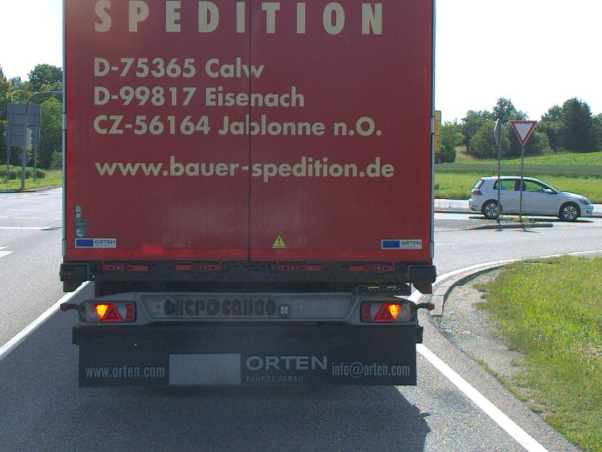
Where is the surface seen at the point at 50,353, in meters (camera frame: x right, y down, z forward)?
(-2.12, 1.03, 7.79)

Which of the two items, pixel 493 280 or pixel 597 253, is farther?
pixel 597 253

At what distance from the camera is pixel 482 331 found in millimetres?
9878

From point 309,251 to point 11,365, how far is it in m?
2.69

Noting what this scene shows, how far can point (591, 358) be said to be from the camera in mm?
8108

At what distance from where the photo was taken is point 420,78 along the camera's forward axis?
6341 mm

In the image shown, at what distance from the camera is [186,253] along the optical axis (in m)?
6.24

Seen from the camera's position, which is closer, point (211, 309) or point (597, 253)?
point (211, 309)

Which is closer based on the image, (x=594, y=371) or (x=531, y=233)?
(x=594, y=371)

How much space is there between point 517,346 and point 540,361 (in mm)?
807

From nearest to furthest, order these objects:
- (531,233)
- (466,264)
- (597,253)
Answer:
(466,264) → (597,253) → (531,233)

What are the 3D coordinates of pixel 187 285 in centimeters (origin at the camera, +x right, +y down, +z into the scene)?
(-104, 52, 851)

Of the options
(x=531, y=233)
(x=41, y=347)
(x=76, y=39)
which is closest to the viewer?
(x=76, y=39)

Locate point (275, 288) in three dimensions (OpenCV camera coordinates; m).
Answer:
(-0.26, 0.59, 9.34)

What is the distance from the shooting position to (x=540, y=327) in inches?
379

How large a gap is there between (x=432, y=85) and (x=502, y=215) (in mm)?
24540

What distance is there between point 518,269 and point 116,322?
10.9 metres

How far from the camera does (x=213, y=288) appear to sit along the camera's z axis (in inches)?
334

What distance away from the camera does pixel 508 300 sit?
12.1 metres

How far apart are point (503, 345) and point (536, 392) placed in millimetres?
2203

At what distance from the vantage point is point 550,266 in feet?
54.5

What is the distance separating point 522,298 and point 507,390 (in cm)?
549

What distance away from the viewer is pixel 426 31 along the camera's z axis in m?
6.21
